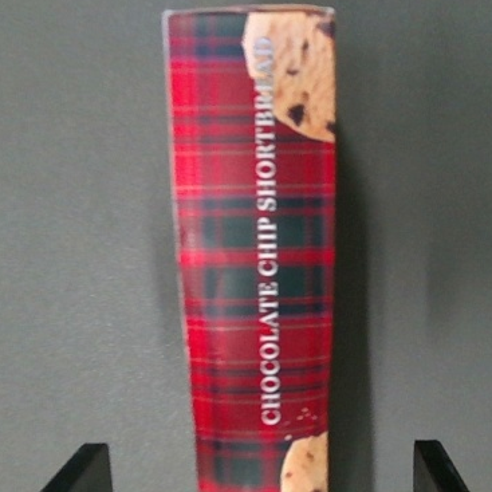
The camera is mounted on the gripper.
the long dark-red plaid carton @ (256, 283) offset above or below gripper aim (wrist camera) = up by 2.2 in
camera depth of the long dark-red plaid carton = 4.9 in
